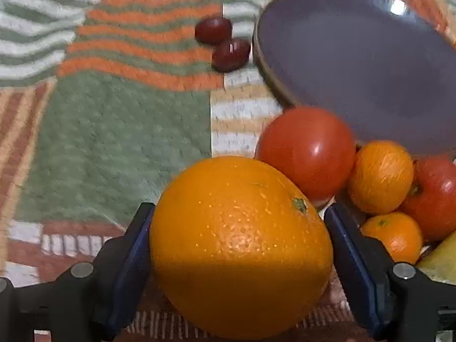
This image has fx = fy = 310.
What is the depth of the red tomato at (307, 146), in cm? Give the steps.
Real size ≈ 4.3 cm
Edge pixels: (274, 120), (347, 178)
Apparent size = √((347 - 274)² + (178 - 120)²) = 93 px
Depth = focal length × real size / apparent size = 310 × 4.3 / 93 = 14.3 cm
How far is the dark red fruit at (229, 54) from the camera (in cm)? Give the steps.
Real size ≈ 2.8 cm
Edge pixels: (211, 61), (250, 48)
Apparent size = √((250 - 211)² + (61 - 48)²) = 41 px
Depth = focal length × real size / apparent size = 310 × 2.8 / 41 = 21.2 cm
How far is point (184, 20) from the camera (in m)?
0.237
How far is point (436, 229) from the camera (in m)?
0.136
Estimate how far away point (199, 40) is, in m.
0.220
